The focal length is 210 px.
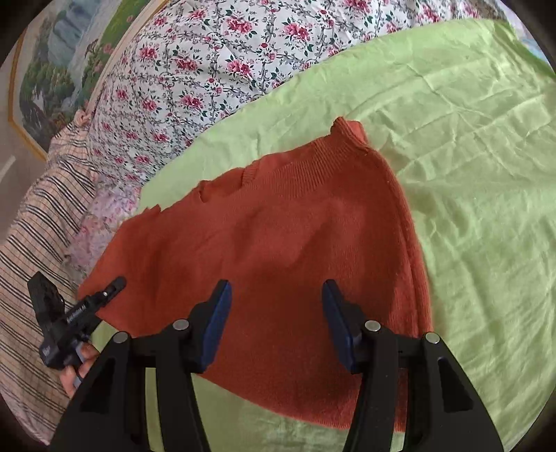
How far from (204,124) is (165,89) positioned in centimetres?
13.3

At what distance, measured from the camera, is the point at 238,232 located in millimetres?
214

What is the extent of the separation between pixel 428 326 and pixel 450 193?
0.097 meters

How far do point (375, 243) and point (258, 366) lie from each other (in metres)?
0.114

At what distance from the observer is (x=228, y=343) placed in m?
0.147

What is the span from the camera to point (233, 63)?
32.9 centimetres

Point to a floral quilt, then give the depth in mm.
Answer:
(209,63), 321 mm

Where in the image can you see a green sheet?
[469, 156]

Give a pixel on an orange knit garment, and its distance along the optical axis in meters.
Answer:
(278, 243), 0.178 meters

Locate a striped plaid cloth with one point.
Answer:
(38,226)

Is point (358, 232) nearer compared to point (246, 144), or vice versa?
point (358, 232)

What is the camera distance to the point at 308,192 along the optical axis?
19.6 centimetres

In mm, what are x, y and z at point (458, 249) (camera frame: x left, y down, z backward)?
(-114, 13, -96)

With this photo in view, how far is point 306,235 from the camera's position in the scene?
0.167 meters

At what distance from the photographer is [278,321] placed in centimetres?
14.0

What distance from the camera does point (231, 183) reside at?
29.6cm

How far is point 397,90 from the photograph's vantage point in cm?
19.4

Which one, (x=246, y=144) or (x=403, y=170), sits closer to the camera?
(x=403, y=170)

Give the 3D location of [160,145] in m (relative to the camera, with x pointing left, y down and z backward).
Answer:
(0.308, -0.224, -0.484)

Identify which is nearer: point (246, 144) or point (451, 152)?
point (451, 152)

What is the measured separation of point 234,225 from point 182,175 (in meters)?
0.315
